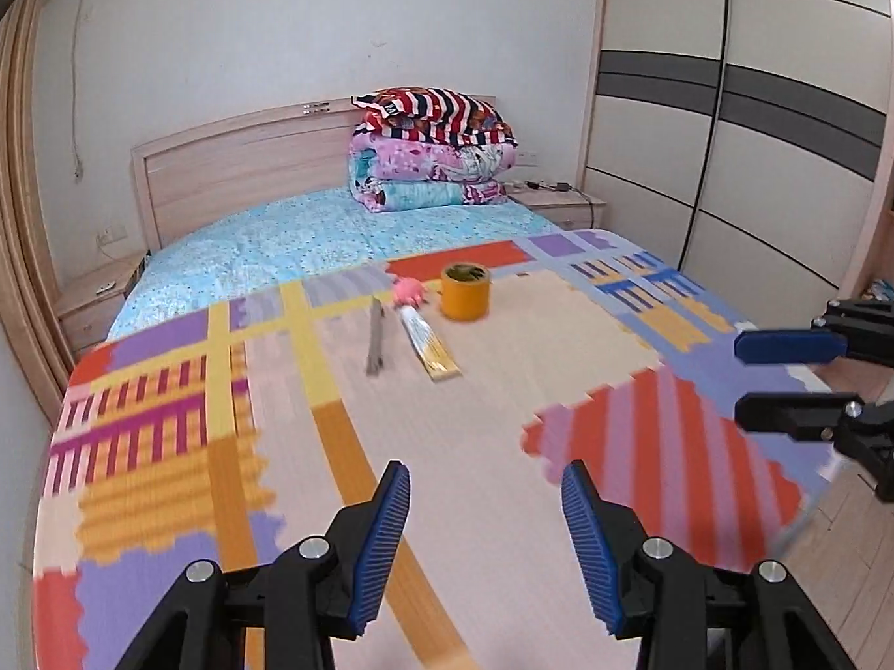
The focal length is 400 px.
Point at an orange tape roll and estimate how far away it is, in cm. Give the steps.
Pixel: (463, 281)
Endpoints: (441, 291), (489, 291)
Size in the image = 489 - 441 = 48 px
Real size ≈ 4.5 cm
Distance = focal length × real size / size in the image = 400 × 4.5 / 48 = 37.5 cm
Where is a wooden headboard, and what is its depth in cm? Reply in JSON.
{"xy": [199, 175], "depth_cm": 127.9}
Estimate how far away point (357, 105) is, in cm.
136.9
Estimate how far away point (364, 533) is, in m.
0.084
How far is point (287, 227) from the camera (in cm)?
131.3
